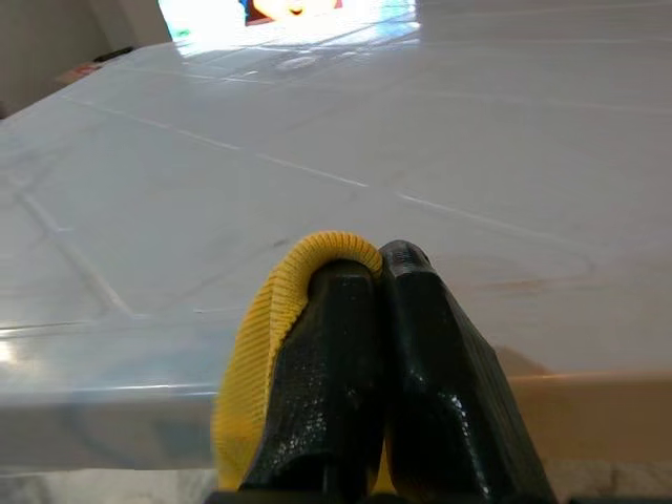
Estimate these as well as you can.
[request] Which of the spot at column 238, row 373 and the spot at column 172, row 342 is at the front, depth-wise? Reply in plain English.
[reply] The spot at column 238, row 373 sits closer.
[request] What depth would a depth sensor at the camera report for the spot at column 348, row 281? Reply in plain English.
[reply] It's 2.9 inches away.
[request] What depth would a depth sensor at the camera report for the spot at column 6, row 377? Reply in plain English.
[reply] The camera is 5.8 inches from the spot at column 6, row 377.
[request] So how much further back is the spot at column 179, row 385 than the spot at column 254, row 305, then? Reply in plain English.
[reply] My estimate is 1.7 inches.
